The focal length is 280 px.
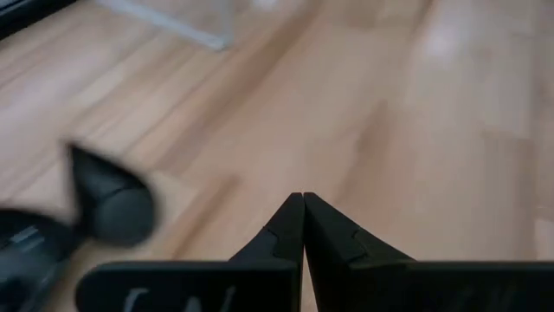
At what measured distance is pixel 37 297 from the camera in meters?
0.15

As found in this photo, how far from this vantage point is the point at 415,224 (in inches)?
8.00

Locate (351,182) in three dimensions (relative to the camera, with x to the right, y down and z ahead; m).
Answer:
(0.056, 0.018, 0.221)

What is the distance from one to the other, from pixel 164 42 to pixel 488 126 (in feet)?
1.13

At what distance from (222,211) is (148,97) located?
5.52 inches

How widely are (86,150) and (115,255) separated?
0.08m

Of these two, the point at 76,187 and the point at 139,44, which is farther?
the point at 139,44

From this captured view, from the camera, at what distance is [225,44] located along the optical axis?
310mm

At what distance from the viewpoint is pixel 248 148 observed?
0.23 meters

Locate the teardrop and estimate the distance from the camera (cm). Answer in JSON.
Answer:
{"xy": [108, 199], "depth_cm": 19.4}

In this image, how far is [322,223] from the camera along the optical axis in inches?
3.11

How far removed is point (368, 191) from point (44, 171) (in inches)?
9.93

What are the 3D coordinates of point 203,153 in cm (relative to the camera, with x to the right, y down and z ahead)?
(-6.2, -0.4, 23.1)

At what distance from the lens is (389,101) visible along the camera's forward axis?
27.2 cm

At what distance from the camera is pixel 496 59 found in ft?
1.04

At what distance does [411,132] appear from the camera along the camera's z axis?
0.827ft

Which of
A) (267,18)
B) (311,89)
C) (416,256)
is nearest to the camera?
(416,256)

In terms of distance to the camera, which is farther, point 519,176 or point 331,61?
point 331,61
